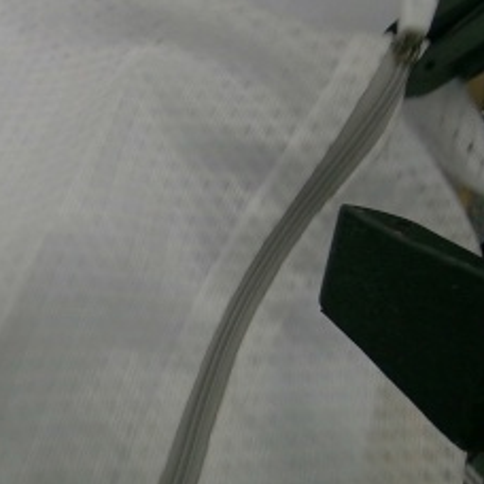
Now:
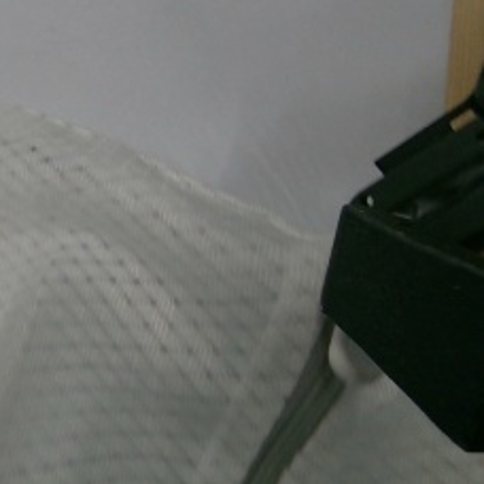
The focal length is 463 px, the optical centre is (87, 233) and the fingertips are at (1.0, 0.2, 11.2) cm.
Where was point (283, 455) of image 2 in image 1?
[315, 201]
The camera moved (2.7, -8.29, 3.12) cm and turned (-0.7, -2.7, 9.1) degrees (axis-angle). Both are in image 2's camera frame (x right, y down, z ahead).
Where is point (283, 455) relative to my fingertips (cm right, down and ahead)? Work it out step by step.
Same point in image 1: (315, 201)
Lens distortion: small
Without the rotation = (315, 201) rotated by (0.7, 2.7, -9.1) degrees = (334, 156)
Parallax in y = 156 - 455 = -299 px
Pixels from centre = 156 - 233 = -77 px
Depth = (focal length * move down - pixels from centre * move ahead) / parallax = (463 * (-8.29) - (-77) * 3.12) / (-299) = (-3838.27 - (-240.24)) / (-299) = -3598.03 / (-299) = 12.0 cm
Right of the camera = (x - centre x) * depth / focal length = (283 - 87) * 12.0 / 463 = 5.1 cm
Down from the camera = (y - centre y) * depth / focal length = (455 - 233) * 12.0 / 463 = 5.8 cm
Offset = (right, down, depth) - fingertips = (5.1, 5.8, 12.0) - (1.0, 0.2, 11.2) = (4.1, 5.6, 0.8) cm
Would the fingertips close on that exact spot? no
